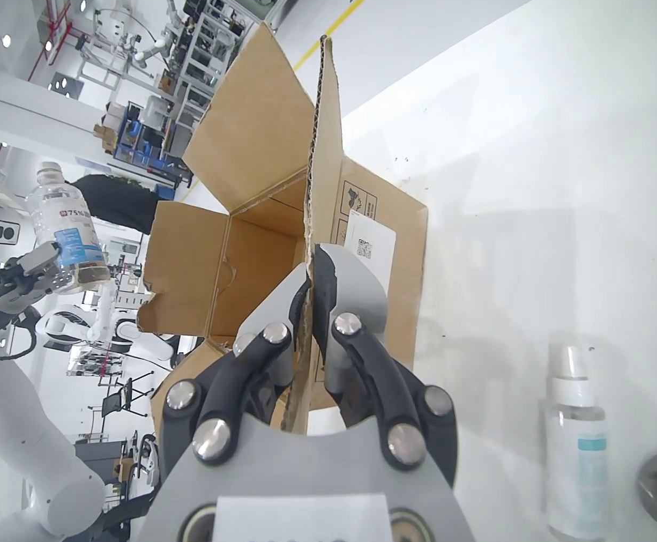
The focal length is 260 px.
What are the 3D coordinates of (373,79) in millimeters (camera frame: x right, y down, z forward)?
(259, -1120, 1446)

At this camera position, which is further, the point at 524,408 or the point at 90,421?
the point at 90,421

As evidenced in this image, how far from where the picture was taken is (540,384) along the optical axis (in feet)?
0.729

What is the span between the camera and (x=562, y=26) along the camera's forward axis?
9.43 inches

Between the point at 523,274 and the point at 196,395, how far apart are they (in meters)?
0.288

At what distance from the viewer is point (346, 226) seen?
218 millimetres

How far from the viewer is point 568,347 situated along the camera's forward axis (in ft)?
0.697

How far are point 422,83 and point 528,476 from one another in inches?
19.32

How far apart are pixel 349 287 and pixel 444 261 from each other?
0.811ft

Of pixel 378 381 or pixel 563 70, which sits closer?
pixel 378 381

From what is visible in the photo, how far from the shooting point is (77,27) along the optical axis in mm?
4175

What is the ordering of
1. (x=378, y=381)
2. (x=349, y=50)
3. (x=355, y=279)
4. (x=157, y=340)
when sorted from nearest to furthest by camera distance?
(x=378, y=381) < (x=355, y=279) < (x=349, y=50) < (x=157, y=340)

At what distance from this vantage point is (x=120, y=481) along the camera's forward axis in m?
3.607

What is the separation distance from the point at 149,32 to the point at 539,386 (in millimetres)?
6767

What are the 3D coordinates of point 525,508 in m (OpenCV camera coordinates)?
(0.172, 0.207, 0.209)

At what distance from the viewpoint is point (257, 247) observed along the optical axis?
47.7 cm

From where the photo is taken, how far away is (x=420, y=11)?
1254 millimetres
